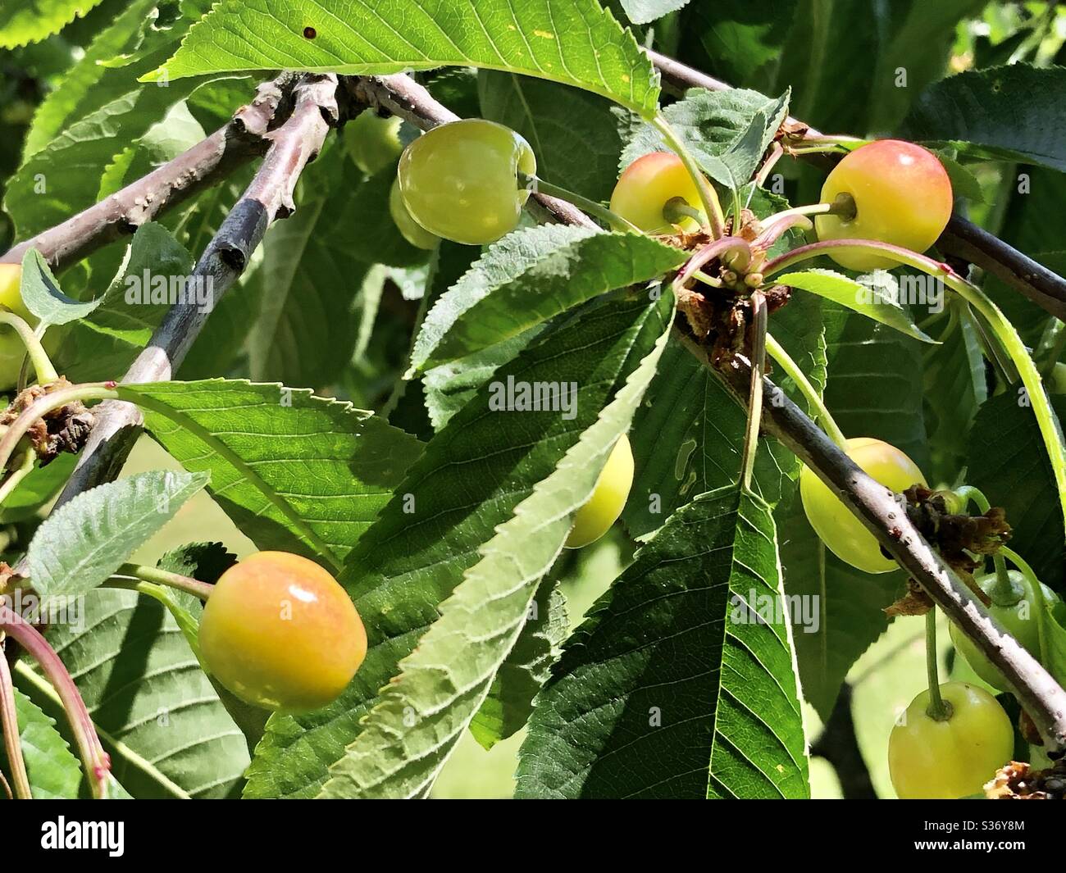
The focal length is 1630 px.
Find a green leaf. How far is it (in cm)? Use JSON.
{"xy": [458, 521], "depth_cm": 20.1}
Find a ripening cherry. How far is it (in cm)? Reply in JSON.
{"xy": [280, 632], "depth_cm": 18.9}
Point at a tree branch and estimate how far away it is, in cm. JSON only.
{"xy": [214, 272], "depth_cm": 22.6}
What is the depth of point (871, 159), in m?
0.225
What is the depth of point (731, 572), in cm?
20.6
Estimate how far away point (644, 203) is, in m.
0.230
